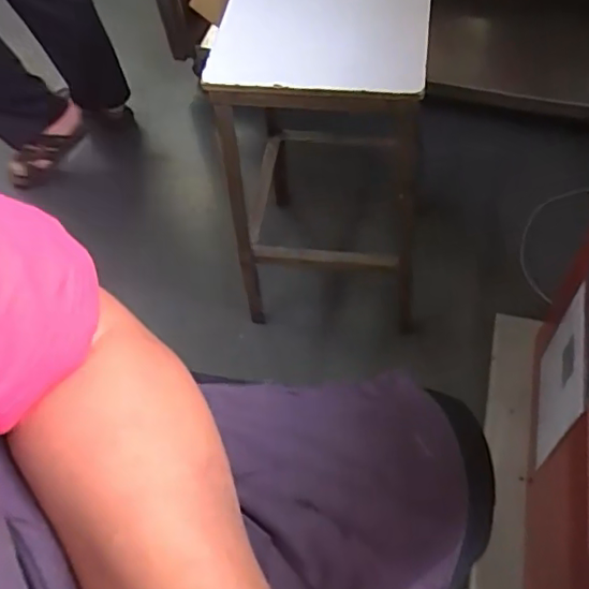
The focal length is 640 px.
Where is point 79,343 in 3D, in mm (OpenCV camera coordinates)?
(-105, 23, 326)

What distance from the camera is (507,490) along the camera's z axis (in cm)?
125.4

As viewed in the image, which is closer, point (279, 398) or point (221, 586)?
point (221, 586)

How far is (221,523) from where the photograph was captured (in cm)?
30.8

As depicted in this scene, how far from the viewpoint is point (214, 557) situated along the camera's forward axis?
289 millimetres

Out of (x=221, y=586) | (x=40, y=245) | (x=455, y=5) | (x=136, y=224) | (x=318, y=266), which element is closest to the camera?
(x=221, y=586)

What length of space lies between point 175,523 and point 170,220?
1.32m

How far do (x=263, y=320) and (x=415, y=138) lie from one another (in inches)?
20.63

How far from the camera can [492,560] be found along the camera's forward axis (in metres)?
1.23

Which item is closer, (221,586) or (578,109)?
(221,586)

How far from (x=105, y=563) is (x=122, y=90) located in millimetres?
1477

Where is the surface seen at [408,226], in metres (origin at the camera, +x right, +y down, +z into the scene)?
(0.268, -0.162, 1.471)

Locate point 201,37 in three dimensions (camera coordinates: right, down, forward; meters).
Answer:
(-0.225, -0.625, 1.491)

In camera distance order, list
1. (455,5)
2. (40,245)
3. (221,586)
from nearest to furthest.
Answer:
(221,586) → (40,245) → (455,5)

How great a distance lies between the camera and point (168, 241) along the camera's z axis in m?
1.56

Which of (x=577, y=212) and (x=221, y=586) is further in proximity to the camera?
(x=577, y=212)

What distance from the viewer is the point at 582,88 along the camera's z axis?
1649 millimetres

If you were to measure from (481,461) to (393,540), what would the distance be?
0.496ft

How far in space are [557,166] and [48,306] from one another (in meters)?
1.32

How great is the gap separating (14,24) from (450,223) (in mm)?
1124

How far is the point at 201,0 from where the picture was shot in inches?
54.33

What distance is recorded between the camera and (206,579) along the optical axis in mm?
283

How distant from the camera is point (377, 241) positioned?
1.50m
